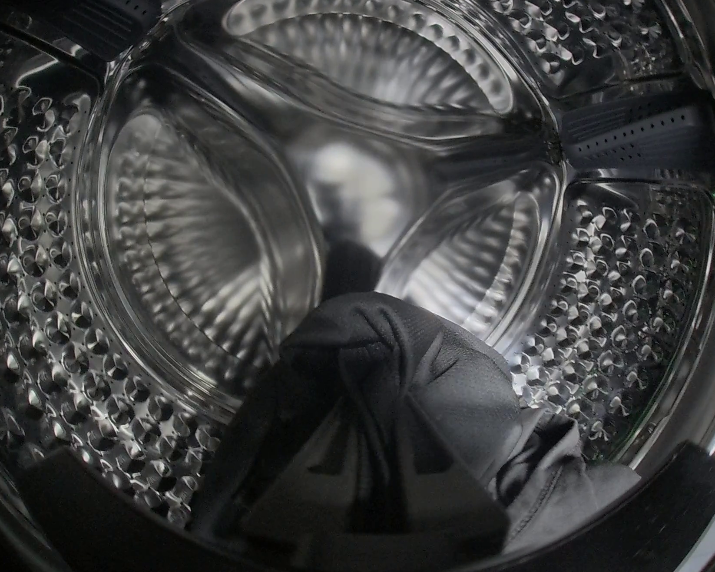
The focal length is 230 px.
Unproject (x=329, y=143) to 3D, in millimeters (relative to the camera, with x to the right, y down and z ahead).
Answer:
(-20, -94, 133)

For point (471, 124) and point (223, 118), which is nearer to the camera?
point (223, 118)

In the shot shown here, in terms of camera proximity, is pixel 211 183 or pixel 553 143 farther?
pixel 553 143

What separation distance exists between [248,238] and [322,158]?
0.248 ft

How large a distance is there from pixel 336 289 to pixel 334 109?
0.409ft

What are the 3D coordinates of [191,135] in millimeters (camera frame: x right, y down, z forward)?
(-127, -110, 125)

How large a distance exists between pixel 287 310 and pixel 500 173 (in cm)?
22.2

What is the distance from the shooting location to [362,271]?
0.16 meters

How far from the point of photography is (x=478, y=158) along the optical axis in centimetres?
16.1

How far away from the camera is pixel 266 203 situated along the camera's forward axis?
13.8 centimetres

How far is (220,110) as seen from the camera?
4.66 inches

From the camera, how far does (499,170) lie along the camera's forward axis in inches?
6.70

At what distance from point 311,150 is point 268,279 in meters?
0.10

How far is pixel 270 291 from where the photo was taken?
16.4cm

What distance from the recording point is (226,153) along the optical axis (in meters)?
0.13

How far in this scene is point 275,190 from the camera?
0.14 meters

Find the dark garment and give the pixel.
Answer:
(405, 405)

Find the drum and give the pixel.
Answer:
(60, 285)
